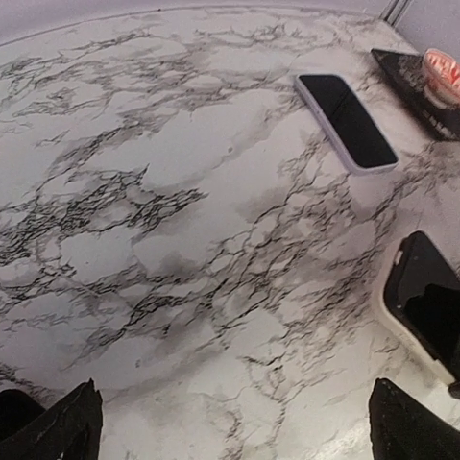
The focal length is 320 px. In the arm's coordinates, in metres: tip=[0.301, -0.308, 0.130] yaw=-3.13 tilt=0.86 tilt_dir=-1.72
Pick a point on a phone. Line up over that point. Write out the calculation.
Phone: at (361, 145)
Spot straight below the gripper: (203, 386)
Error right in the image ≈ 0.165 m
Error up in the image ≈ 0.227 m
Image right, in the arm's axes = (cos(yaw), sin(yaw)) = (cos(-3.13), sin(-3.13)) = (-1.000, -0.012)
Image up, in the arm's axes = (-sin(yaw), cos(yaw)) = (0.012, -1.000)
Move = error right * image right + error up * image up = 0.165 * (-1.000, -0.012) + 0.227 * (0.012, -1.000) = (-0.162, -0.229) m
Goal = tip + move = (0.301, -0.308) + (-0.162, -0.229) = (0.139, -0.537) m
Distance to move = sqrt((-0.162)^2 + (-0.229)^2) = 0.281 m
Lined up before the move (within 0.02 m)? 0.281 >= 0.02, so no
